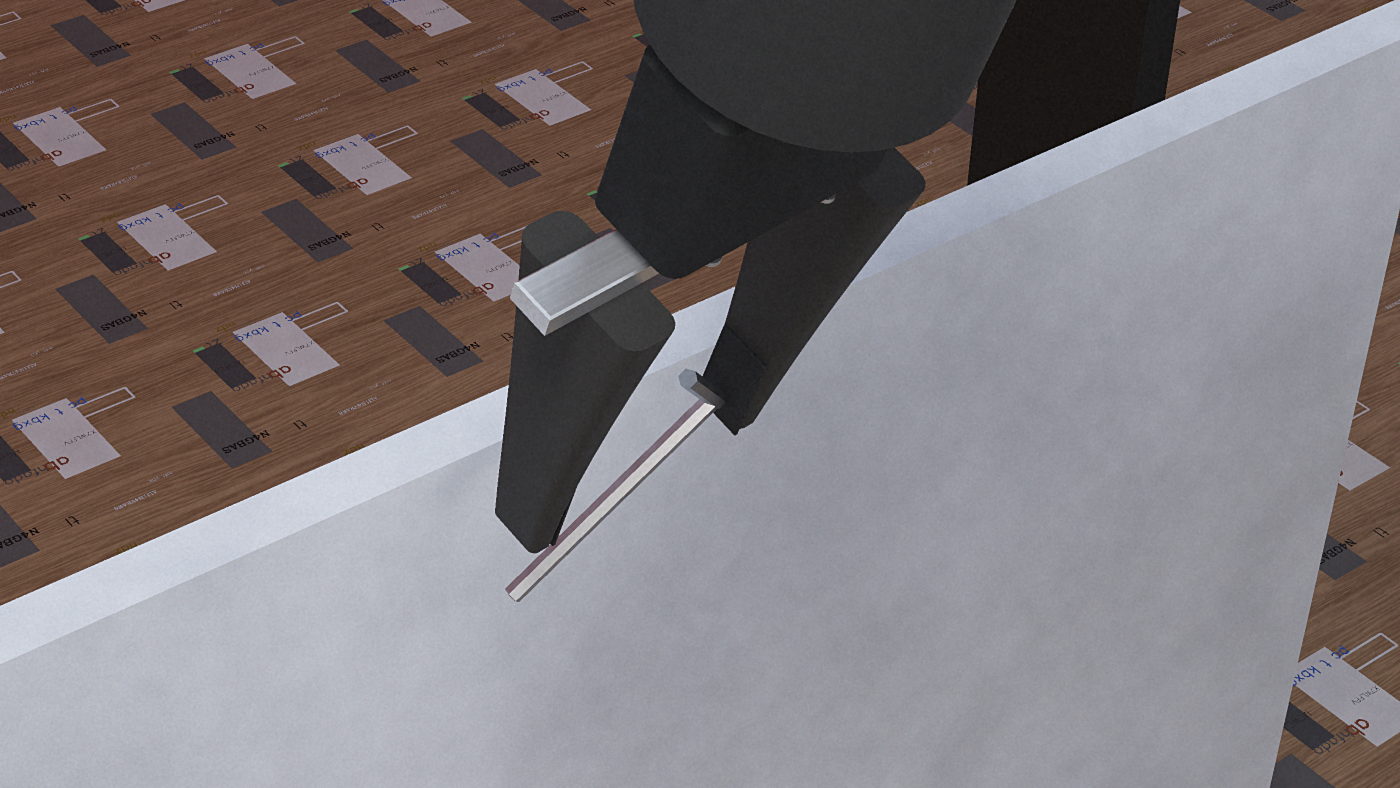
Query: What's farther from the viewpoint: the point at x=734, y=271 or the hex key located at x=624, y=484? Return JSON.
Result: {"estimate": "point at x=734, y=271"}
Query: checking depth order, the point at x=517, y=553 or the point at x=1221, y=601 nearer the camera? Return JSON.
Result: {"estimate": "point at x=517, y=553"}
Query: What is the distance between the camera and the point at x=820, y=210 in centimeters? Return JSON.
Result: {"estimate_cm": 59.1}
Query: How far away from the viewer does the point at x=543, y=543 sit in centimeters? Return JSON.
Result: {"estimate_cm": 61.3}
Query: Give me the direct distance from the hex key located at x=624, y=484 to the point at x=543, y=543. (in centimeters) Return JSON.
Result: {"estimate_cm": 3.9}
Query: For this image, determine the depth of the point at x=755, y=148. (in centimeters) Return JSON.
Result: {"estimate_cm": 51.3}
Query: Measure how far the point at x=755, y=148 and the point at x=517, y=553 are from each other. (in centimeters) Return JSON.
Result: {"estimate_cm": 29.7}
